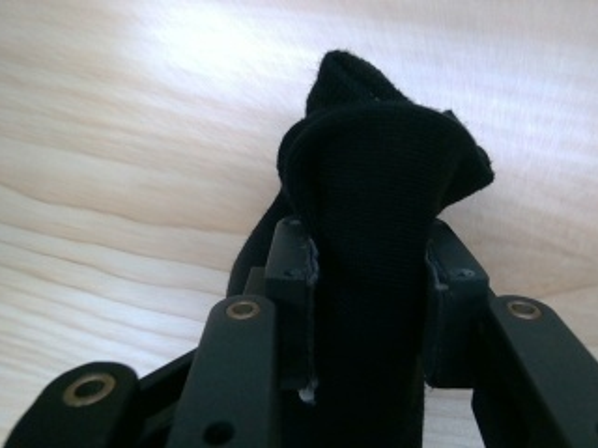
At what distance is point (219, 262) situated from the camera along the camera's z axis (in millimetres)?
142

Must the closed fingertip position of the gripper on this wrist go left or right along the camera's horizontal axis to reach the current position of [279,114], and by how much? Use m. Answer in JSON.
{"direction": "left", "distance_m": 0.023}

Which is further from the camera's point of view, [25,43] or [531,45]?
[25,43]

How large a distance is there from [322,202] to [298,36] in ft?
0.226

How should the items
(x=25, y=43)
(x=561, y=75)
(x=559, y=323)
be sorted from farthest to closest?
(x=25, y=43) > (x=561, y=75) > (x=559, y=323)

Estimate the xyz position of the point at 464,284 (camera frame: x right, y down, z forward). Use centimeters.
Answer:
(3.1, 1.1, 7.3)

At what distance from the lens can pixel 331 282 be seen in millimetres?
86

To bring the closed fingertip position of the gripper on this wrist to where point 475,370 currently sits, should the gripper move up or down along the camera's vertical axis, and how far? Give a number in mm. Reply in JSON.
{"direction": "down", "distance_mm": 21}

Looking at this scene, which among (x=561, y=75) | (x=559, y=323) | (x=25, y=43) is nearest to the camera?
(x=559, y=323)

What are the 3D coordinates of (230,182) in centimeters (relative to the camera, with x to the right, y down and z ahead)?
(-2.3, -1.4, 13.8)

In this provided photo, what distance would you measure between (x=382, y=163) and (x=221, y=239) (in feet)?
0.249

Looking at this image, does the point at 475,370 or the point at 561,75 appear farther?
the point at 561,75

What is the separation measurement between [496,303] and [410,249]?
0.020 meters

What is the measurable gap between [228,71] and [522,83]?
0.304 ft

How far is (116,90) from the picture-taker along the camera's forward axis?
0.463 ft

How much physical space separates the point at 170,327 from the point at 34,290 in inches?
2.09

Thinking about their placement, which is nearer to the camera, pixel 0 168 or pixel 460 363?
pixel 460 363

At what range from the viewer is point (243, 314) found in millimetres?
70

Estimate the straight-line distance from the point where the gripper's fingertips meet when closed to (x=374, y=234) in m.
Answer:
0.029

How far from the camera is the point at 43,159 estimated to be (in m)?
0.148

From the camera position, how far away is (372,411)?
88 mm

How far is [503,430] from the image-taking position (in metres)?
0.062

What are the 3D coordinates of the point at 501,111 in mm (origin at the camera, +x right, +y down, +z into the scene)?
(63, -35, 122)

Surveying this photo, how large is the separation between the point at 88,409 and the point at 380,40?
0.395 feet

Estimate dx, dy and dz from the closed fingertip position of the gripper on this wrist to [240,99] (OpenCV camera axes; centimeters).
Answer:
(-3.6, -4.7, 2.3)

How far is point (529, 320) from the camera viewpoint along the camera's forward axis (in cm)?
6.7

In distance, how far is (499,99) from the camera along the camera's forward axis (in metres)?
0.121
